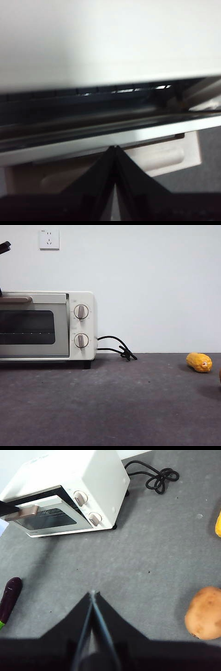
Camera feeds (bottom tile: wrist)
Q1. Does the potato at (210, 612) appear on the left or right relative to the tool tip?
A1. Confirmed: right.

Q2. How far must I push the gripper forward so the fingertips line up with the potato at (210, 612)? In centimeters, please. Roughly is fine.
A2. The potato at (210, 612): 16 cm.

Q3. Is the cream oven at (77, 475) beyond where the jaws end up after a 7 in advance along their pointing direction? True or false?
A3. true

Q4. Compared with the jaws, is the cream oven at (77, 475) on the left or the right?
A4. Looks like left.

